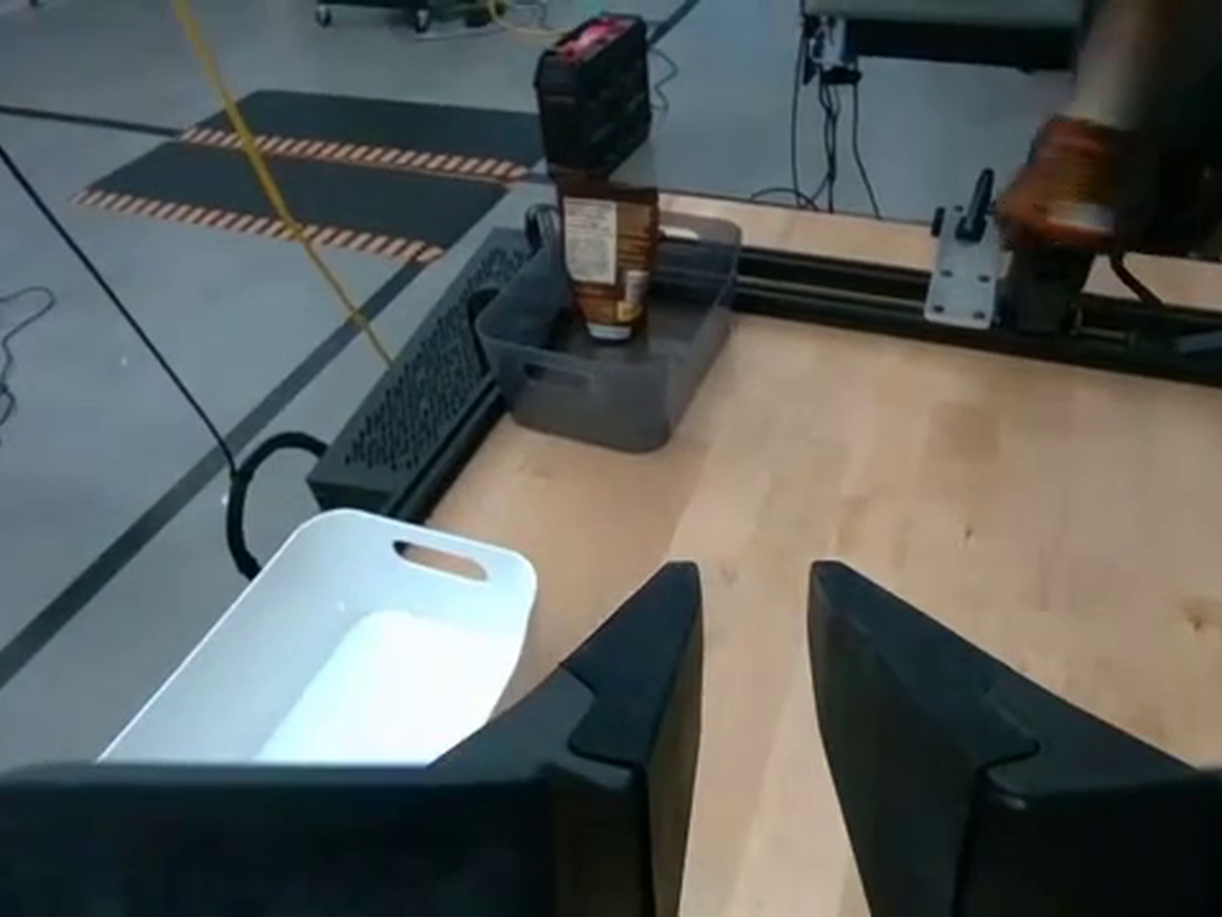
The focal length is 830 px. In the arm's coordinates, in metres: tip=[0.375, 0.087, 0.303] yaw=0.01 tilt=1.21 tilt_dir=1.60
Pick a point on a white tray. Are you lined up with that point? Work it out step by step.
White tray: pixel (350, 666)
Spot straight below the gripper: below the image
Error right in the image ≈ -0.205 m
Error up in the image ≈ 0.203 m
Image right, in the arm's axes = (cos(yaw), sin(yaw)) = (cos(0.01), sin(0.01)) = (1.000, 0.010)
Image up, in the arm's axes = (-sin(yaw), cos(yaw)) = (-0.010, 1.000)
Move = error right · image right + error up · image up = -0.205 · (1.000, 0.010) + 0.203 · (-0.010, 1.000) = (-0.207, 0.201) m
Goal = tip + move = (0.375, 0.087) + (-0.207, 0.201) = (0.168, 0.288) m
Distance to move = √((-0.207)² + 0.201²) = 0.289 m
Lined up (within 0.02 m)? 0.289 ≥ 0.02, so no
